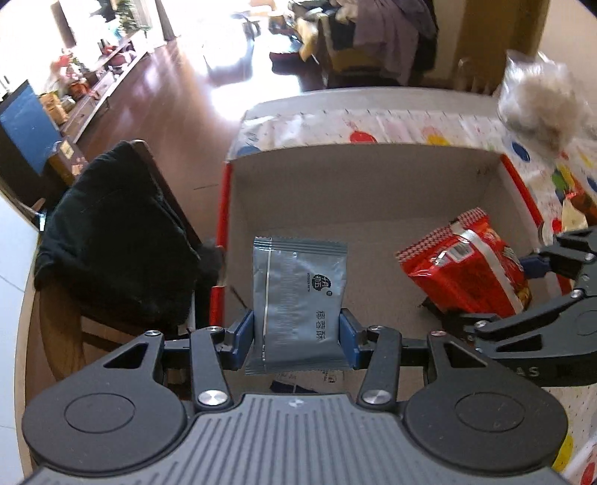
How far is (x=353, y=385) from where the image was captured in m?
0.223

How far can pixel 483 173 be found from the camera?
0.242 meters

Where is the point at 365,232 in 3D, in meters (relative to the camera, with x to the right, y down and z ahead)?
(0.077, -0.019, 0.300)

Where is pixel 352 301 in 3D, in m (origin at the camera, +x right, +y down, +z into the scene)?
(0.055, 0.050, 0.263)

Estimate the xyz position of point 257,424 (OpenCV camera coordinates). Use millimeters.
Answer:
(-8, 37, 50)

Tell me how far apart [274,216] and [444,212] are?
200mm

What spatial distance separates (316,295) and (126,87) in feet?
11.463

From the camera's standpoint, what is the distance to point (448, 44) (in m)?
1.464

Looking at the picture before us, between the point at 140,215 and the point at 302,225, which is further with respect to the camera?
the point at 140,215

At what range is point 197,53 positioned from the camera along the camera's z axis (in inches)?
102.92

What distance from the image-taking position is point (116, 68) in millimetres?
2124

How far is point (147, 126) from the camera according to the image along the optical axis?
71.68 inches

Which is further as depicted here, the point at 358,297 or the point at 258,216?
the point at 258,216

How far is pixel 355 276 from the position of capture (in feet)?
0.907

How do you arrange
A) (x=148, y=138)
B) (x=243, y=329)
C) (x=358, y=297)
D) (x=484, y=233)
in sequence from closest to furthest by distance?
(x=243, y=329)
(x=484, y=233)
(x=358, y=297)
(x=148, y=138)

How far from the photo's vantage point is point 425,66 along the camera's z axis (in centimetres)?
153.9

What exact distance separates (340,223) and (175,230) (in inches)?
13.97

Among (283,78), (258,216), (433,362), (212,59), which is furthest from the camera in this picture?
(212,59)

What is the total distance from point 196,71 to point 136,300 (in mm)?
2764

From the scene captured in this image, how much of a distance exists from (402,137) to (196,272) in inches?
18.97

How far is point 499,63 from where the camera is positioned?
4.963 ft

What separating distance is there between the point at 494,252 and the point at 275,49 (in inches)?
101.38

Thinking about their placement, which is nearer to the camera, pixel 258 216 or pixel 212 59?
pixel 258 216
